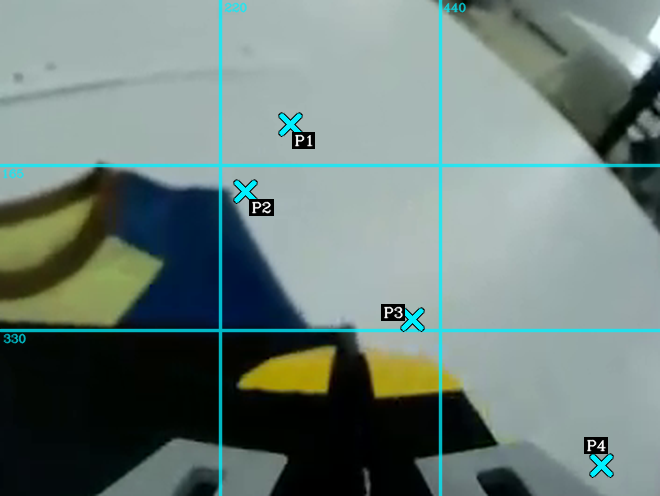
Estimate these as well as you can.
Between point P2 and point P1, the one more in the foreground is point P2.
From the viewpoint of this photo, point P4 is 22.6 cm away.
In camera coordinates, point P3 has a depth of 25.8 cm.
